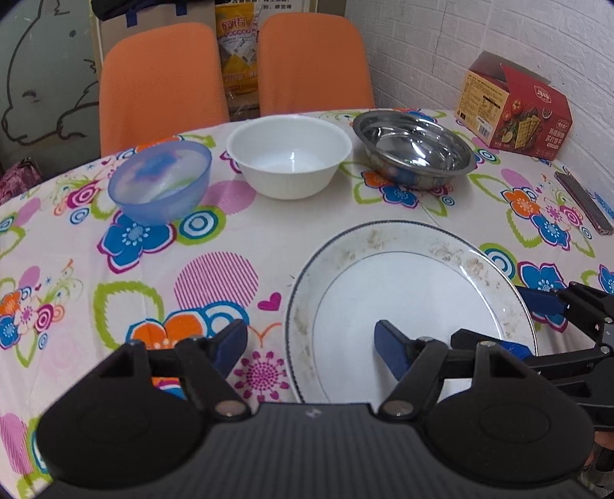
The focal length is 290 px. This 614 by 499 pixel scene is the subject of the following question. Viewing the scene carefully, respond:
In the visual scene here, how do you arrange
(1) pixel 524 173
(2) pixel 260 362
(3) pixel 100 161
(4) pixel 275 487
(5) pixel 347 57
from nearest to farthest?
1. (4) pixel 275 487
2. (2) pixel 260 362
3. (3) pixel 100 161
4. (1) pixel 524 173
5. (5) pixel 347 57

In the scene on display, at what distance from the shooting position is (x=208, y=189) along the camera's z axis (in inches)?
10.45

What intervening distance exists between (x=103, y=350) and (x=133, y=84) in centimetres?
71.8

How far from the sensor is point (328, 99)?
0.791 meters

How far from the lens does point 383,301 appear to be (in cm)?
17.9

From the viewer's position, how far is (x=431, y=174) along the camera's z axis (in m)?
0.251

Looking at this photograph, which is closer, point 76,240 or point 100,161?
point 76,240

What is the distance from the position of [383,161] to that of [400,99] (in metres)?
0.809

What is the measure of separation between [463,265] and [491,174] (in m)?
0.245

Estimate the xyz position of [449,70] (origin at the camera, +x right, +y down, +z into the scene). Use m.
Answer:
(0.387, -0.537, 0.640)

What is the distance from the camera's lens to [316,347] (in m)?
0.153

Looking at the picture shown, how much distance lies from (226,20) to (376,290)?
3.806 ft

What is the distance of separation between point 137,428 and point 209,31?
0.823m

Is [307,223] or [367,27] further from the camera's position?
[367,27]

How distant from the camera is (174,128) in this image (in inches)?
25.09

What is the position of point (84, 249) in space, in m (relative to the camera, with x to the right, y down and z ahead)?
(-0.219, -0.005, 0.203)

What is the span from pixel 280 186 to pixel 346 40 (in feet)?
2.592

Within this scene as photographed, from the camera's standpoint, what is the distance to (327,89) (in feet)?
2.534

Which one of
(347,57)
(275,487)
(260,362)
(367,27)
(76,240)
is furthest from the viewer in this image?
(367,27)

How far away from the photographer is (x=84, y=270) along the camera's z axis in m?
0.189

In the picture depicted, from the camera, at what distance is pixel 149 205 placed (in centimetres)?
18.5

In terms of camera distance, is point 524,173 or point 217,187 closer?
point 217,187

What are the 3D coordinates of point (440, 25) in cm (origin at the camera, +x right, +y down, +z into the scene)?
(36.7, -68.5, 58.4)
